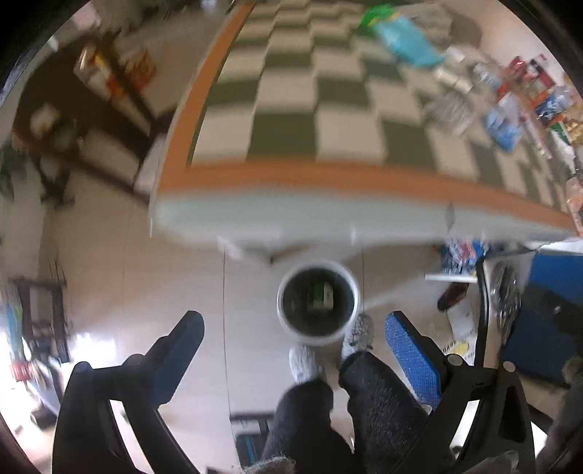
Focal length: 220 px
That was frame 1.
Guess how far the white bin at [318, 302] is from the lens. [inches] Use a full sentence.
The z-distance from the camera to the white bin at [318, 302] is 30.2 inches.

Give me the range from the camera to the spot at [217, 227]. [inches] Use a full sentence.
Measured from the camera, the spot at [217, 227] is 8.8 inches away.

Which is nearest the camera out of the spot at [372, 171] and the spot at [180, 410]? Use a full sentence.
Looking at the spot at [372, 171] and the spot at [180, 410], the camera sits closer to the spot at [372, 171].

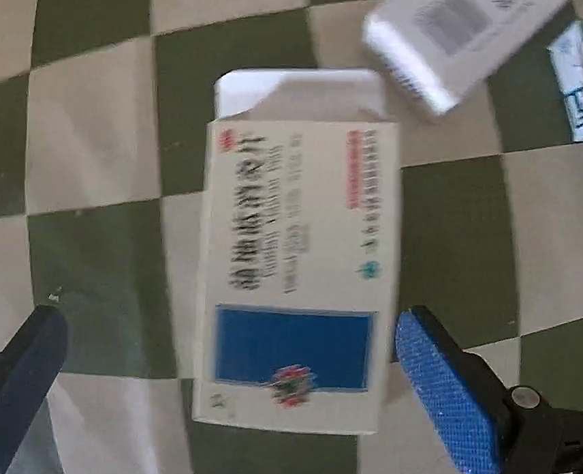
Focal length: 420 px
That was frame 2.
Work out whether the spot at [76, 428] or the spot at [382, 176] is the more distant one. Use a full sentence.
Looking at the spot at [76, 428] and the spot at [382, 176], the one further back is the spot at [76, 428].

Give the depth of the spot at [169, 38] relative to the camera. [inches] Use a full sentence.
From the viewpoint of this photo, the spot at [169, 38] is 6.7 inches away.

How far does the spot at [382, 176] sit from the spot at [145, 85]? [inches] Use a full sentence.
The distance separating the spot at [145, 85] and the spot at [382, 176] is roughly 4.5 inches.

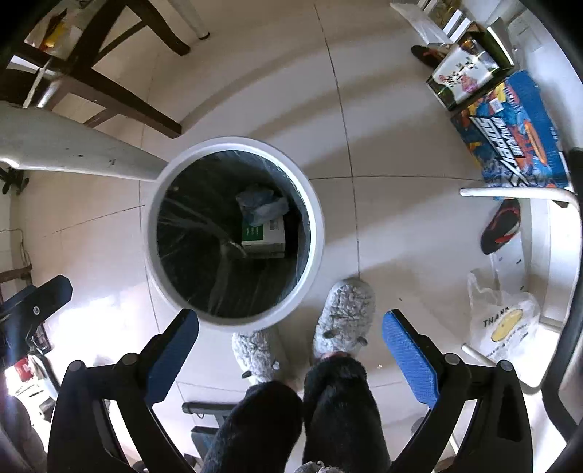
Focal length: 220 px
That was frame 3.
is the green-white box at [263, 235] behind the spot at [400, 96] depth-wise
No

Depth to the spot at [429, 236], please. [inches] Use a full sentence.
Relative to the camera, the spot at [429, 236] sits at a depth of 19.5 inches.

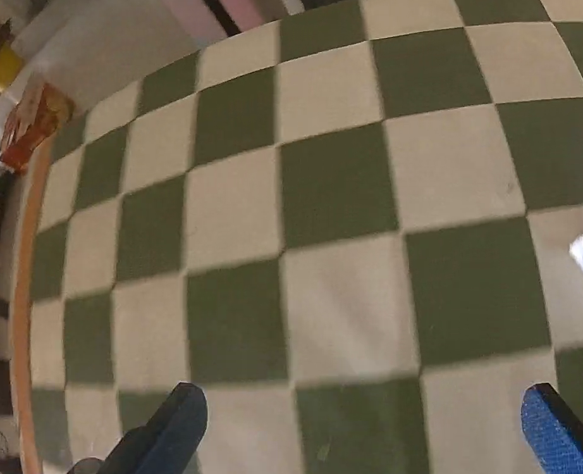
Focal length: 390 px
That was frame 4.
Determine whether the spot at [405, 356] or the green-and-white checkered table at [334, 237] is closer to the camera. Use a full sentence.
For the spot at [405, 356] versus the green-and-white checkered table at [334, 237], closer to the camera is the spot at [405, 356].

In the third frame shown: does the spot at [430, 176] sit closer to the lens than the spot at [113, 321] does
Yes

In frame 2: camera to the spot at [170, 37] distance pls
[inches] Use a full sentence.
The photo places the spot at [170, 37] at a depth of 6.7 inches.

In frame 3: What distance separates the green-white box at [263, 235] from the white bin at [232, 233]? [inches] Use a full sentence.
Measured point to point, the green-white box at [263, 235] and the white bin at [232, 233] are 3.3 inches apart.

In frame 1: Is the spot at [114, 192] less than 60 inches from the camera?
Yes

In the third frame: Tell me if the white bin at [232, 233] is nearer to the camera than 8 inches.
No

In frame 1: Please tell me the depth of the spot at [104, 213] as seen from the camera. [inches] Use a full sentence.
Measured from the camera, the spot at [104, 213] is 38.8 inches away.

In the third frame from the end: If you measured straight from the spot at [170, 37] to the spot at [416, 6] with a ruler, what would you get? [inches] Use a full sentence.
The estimated distance from the spot at [416, 6] to the spot at [170, 37] is 4.4 inches.

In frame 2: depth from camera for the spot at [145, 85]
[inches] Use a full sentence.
Looking through the camera, the spot at [145, 85] is about 6.7 inches away.

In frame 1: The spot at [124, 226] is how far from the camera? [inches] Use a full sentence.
The distance from the camera to the spot at [124, 226] is 38.1 inches.

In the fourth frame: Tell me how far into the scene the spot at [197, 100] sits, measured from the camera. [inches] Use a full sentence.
The distance between the lens and the spot at [197, 100] is 12.0 inches.

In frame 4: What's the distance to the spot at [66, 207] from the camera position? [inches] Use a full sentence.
As far as I can tell, the spot at [66, 207] is 13.2 inches from the camera.

